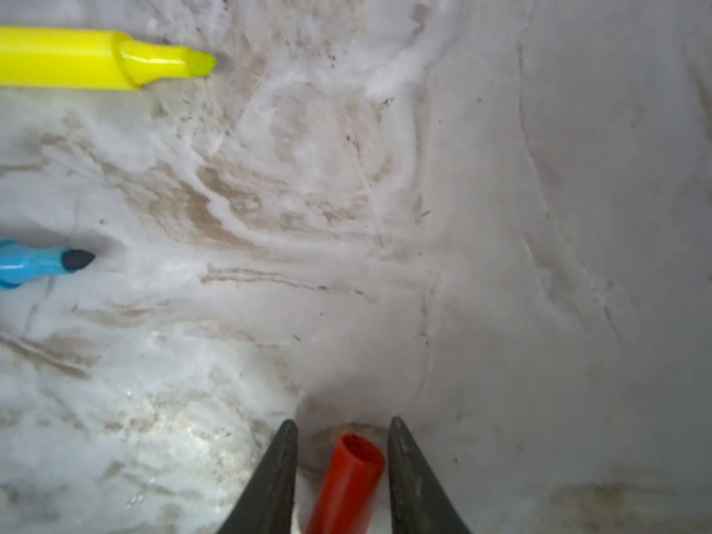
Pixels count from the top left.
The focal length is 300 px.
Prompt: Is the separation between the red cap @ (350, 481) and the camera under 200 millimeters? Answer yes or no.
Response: yes

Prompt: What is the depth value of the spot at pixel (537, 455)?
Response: 102 millimeters

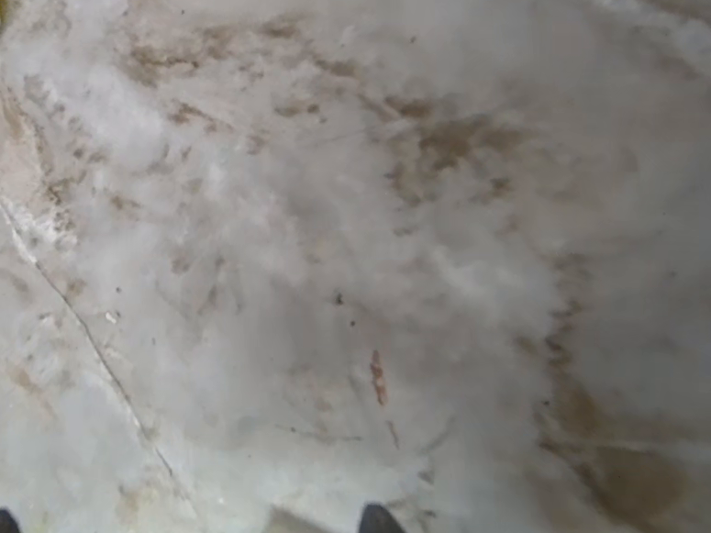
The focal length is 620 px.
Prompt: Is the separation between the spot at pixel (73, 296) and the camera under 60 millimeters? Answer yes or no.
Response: no

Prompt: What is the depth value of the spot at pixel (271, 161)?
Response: 130 millimeters

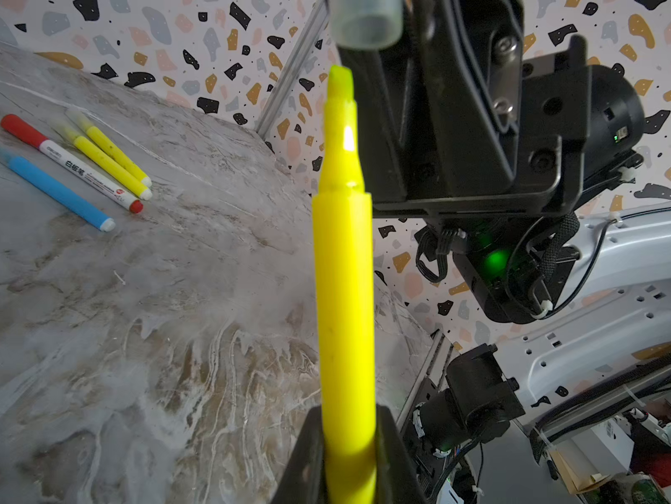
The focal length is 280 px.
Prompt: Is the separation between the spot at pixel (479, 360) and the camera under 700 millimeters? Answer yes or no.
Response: yes

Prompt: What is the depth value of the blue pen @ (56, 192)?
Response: 306 millimeters

